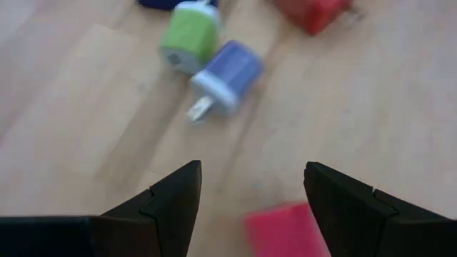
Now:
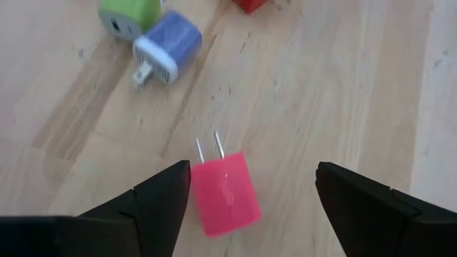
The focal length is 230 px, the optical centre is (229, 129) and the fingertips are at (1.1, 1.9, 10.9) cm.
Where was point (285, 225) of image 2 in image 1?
out of view
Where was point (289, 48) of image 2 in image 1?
[360, 72]
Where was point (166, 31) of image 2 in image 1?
[225, 62]
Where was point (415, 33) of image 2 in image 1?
out of view
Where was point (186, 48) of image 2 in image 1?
[246, 79]
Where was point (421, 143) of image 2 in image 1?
out of view
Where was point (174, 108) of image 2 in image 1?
[232, 141]
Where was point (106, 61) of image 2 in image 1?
[164, 94]
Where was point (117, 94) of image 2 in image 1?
[174, 128]
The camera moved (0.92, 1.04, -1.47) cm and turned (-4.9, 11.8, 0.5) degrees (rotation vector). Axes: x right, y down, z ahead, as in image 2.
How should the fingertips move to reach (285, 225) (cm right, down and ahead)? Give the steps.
Same point in image 1: out of view, so can't triangulate
Estimated depth ≈ 14.8 cm
Right of the camera = (x - centre x) * depth / focal length = (285 - 229) * 14.8 / 230 = 3.6 cm
Down from the camera = (y - centre y) * depth / focal length = (225 - 129) * 14.8 / 230 = 6.2 cm
Offset = (right, down, depth) - fingertips = (3.6, 6.2, 14.8) - (1.1, 1.9, 10.9) = (2.5, 4.3, 3.9) cm
Is that point where the fingertips would close? no
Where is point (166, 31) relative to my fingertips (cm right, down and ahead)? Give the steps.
Same point in image 1: (225, 62)
Lens distortion: small
Without the rotation = (225, 62) rotated by (4.9, -11.8, -0.5) degrees = (175, 38)
Parallax in x = 175 - 166 = 9 px, too small to triangulate
Estimated depth ≈ 13.6 cm
Right of the camera = (x - centre x) * depth / focal length = (166 - 229) * 13.6 / 230 = -3.7 cm
Down from the camera = (y - centre y) * depth / focal length = (31 - 129) * 13.6 / 230 = -5.8 cm
Offset = (right, down, depth) - fingertips = (-3.7, -5.8, 13.6) - (1.1, 1.9, 10.9) = (-4.8, -7.7, 2.7) cm
Is that point where the fingertips would close? no
